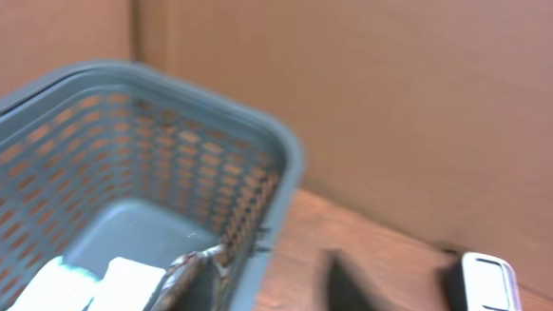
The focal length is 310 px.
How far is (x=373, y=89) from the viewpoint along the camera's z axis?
0.52 m

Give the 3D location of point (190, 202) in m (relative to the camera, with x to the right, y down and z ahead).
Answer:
(-0.137, 0.074, 0.486)

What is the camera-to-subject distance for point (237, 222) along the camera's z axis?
466 mm

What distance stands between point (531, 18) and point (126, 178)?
60.3cm

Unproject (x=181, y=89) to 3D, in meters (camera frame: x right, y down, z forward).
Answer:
(-0.119, -0.082, 0.382)

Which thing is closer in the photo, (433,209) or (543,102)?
(543,102)

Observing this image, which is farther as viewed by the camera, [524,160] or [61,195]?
[524,160]

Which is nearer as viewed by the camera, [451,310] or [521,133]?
[521,133]

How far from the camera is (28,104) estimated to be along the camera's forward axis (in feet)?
0.97

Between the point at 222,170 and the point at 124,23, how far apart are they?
1.399 ft

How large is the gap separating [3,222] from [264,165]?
0.960 ft

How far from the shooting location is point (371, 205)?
0.68 m

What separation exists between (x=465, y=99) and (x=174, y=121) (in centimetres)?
43.3

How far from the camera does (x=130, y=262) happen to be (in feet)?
1.50

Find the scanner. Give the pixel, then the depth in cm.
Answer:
(486, 287), 54.2 cm

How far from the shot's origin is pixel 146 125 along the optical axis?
41.7 centimetres

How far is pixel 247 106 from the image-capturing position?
636mm

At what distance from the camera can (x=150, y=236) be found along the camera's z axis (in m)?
0.49
